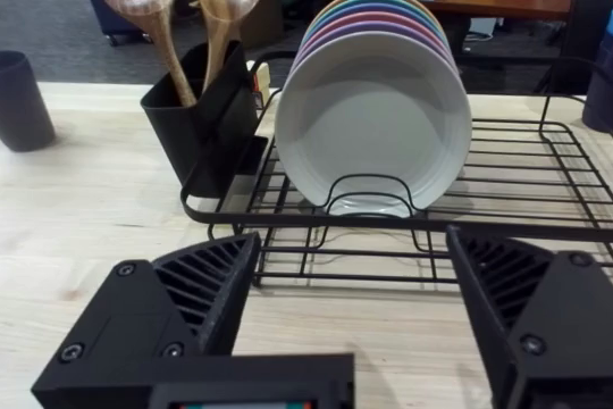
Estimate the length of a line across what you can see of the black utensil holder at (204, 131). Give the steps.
Actual span ≈ 13.3 cm
Opposite edges: (183, 58), (241, 174)
Span in the image = √((241 − 183)² + (174 − 58)²) = 130 px
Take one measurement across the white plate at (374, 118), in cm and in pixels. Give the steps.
Actual span ≈ 17.3 cm
Opposite edges: (276, 120), (470, 127)
Span in the image = √((470 − 276)² + (127 − 120)²) = 194 px
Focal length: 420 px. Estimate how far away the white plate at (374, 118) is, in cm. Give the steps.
Distance = focal length × actual span / span in the image = 420 × 17.3 / 194 = 37.5 cm
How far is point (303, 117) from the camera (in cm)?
38.4
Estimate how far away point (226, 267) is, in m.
0.156
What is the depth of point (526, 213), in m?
0.429
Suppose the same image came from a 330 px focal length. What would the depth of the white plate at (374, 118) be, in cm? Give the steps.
Distance = focal length × actual span / span in the image = 330 × 17.3 / 194 = 29.4 cm
